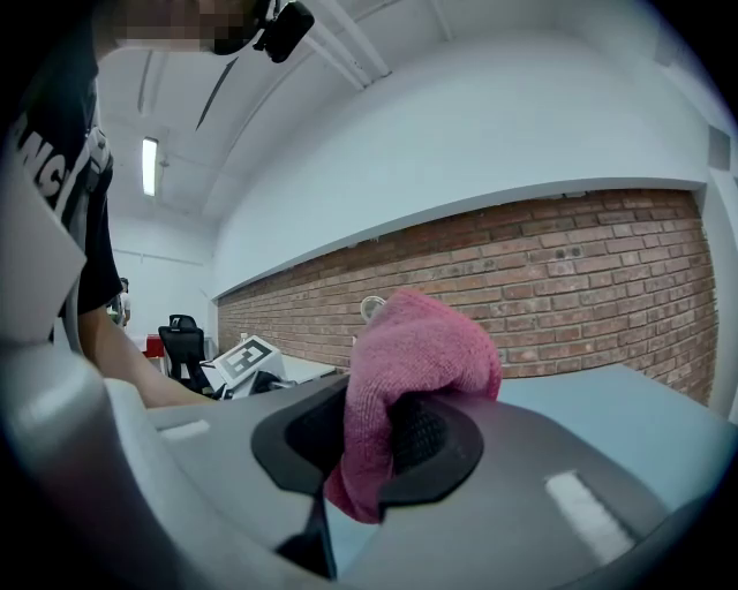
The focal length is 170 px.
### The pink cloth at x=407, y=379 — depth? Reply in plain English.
Looking through the camera, the pink cloth at x=407, y=379 is about 7.1 centimetres away.

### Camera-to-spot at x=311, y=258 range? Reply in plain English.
Looking through the camera, the spot at x=311, y=258 is about 106.5 centimetres away.

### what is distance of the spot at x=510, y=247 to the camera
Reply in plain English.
Along the camera's viewing axis, the spot at x=510, y=247 is 55.4 centimetres out.

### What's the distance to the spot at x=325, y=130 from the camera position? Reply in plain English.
Along the camera's viewing axis, the spot at x=325, y=130 is 108.9 centimetres out.

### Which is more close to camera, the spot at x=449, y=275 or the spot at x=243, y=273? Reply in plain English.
Of the spot at x=449, y=275 and the spot at x=243, y=273, the one in front from the camera's view is the spot at x=449, y=275.

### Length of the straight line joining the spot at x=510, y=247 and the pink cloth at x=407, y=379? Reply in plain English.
The segment joining the spot at x=510, y=247 and the pink cloth at x=407, y=379 has a length of 73.0 centimetres.

